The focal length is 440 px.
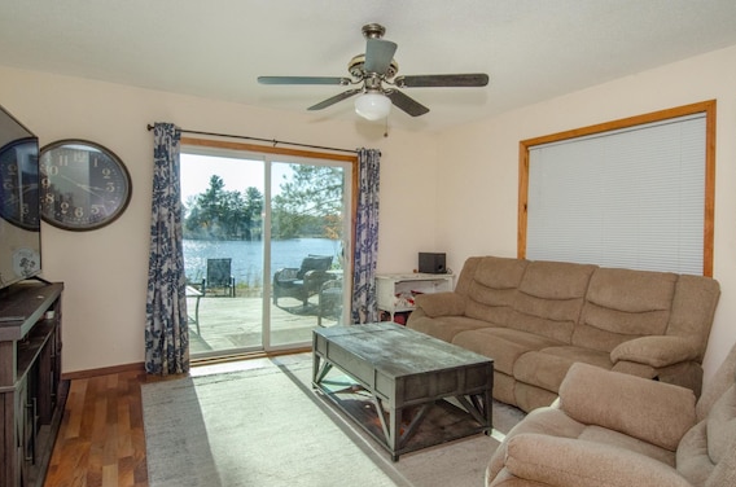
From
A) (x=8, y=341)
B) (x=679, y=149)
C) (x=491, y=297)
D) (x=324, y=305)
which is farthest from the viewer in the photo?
(x=324, y=305)

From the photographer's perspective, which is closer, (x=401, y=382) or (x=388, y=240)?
(x=401, y=382)

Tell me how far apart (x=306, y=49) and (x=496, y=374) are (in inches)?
103

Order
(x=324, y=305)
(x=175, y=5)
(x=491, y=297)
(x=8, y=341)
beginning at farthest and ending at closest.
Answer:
(x=324, y=305) → (x=491, y=297) → (x=175, y=5) → (x=8, y=341)

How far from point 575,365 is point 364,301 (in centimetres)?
286

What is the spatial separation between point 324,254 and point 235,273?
3.24 feet

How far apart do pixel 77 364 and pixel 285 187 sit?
2390mm

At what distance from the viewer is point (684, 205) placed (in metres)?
3.02

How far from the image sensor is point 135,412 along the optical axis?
301cm

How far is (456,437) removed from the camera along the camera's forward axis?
2638 millimetres

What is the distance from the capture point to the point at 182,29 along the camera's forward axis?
264 cm

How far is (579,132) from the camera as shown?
3.66m

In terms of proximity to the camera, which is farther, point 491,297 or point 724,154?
point 491,297

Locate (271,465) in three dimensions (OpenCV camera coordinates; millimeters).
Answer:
(-514, 1184, 2357)

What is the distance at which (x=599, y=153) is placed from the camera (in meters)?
3.58

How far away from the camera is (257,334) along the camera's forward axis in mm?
4464

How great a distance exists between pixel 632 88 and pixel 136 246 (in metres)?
4.26

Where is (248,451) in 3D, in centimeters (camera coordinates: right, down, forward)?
(-68, 117, 249)

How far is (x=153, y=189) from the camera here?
3.78m

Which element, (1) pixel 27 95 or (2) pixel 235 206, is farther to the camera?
(2) pixel 235 206

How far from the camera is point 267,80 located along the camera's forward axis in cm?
255

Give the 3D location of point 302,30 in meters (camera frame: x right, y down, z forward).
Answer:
(-0.40, -1.30, 2.62)

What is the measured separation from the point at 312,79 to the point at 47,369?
2.24 metres
